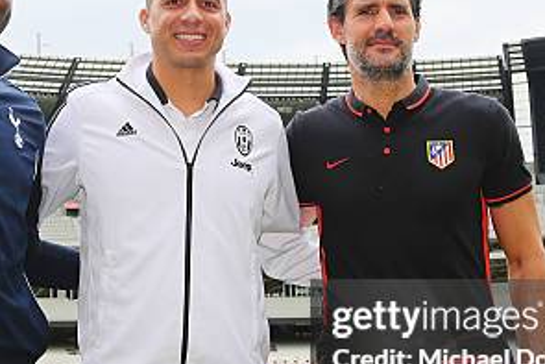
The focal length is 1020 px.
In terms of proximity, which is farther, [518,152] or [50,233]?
[50,233]

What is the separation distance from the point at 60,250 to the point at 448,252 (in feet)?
4.63

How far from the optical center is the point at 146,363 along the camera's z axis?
10.3ft

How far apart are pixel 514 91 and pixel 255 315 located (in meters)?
53.5

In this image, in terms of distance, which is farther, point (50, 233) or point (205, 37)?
point (50, 233)

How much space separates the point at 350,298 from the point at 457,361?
0.42m

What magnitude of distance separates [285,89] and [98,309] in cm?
5055

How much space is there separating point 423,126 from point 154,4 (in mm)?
1032

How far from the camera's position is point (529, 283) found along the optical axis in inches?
140

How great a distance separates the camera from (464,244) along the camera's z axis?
356 cm

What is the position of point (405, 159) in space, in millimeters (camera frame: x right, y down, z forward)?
(458, -76, 3560)

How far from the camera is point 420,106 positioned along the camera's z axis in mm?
3662

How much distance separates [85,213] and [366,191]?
96 cm

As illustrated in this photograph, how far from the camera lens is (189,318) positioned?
10.5 ft

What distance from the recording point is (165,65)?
3.45 metres

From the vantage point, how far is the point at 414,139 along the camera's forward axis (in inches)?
141

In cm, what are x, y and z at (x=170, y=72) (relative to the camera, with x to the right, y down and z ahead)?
(-35, -37, 345)

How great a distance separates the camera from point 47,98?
5241 centimetres

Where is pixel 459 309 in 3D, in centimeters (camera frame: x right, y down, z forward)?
(65, 44, 357)

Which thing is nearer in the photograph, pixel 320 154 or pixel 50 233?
pixel 320 154

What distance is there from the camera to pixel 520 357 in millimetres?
3510
